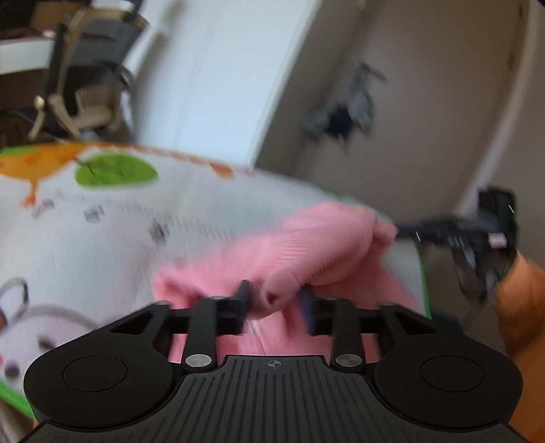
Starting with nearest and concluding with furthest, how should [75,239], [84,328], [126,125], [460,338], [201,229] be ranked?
[460,338] → [84,328] → [75,239] → [201,229] → [126,125]

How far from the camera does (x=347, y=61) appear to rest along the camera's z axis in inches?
41.60

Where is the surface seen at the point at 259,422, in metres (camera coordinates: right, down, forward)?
(-0.003, 0.040, 0.041)

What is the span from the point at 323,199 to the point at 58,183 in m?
0.55

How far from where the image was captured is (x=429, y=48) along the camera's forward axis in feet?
2.74

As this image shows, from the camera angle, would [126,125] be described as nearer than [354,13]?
No

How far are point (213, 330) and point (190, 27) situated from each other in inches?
46.66

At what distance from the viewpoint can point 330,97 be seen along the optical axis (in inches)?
45.87

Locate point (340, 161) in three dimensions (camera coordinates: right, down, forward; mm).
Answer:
(334, -341, 1257)

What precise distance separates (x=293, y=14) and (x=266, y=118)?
399mm

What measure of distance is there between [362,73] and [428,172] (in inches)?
22.87

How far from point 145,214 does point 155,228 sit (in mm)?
35

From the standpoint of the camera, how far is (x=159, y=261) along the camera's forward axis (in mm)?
270

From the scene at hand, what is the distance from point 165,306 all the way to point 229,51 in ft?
3.19

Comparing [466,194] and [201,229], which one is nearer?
[201,229]

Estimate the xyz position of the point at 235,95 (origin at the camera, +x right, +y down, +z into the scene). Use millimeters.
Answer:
(-142, -477, 833)

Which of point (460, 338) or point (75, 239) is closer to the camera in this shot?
point (460, 338)

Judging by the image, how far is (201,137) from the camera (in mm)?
958

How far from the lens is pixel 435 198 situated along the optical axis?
1116mm

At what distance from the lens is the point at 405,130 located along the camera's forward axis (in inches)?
41.62

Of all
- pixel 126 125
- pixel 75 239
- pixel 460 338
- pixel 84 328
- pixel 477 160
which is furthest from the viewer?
pixel 126 125

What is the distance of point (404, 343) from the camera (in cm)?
6.5

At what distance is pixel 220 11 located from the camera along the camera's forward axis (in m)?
0.72
